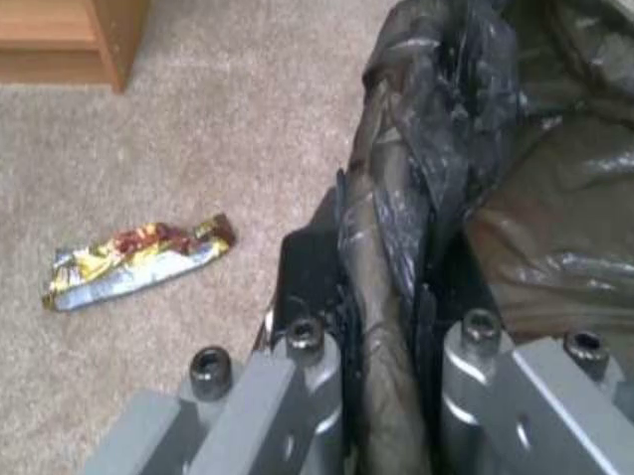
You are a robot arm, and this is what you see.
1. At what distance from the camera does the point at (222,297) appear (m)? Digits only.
0.538
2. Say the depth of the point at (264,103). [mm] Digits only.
657
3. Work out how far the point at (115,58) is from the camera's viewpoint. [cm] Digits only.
64.2
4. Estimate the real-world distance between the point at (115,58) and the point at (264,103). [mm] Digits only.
204
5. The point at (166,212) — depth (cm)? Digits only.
58.6
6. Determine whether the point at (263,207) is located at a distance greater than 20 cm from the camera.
Yes
